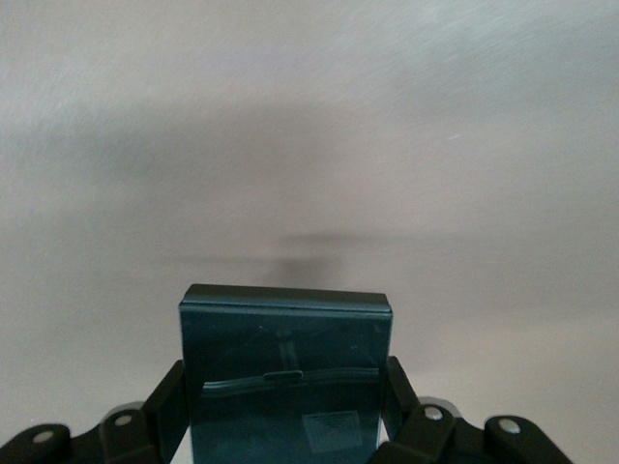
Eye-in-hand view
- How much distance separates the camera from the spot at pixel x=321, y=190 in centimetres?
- 17 cm.
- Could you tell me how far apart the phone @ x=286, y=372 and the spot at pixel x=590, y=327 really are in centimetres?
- 18 cm.
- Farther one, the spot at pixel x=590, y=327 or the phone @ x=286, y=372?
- The spot at pixel x=590, y=327.
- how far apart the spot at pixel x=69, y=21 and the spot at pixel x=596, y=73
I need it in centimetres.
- 21 cm.
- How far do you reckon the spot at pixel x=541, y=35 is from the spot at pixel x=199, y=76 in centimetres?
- 14 cm.
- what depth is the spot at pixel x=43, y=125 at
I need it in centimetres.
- 16 cm.
